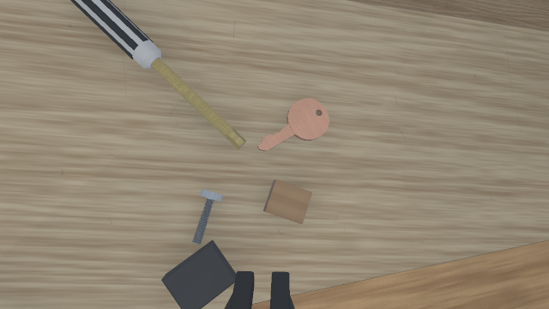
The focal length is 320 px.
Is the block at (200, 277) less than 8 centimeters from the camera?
No
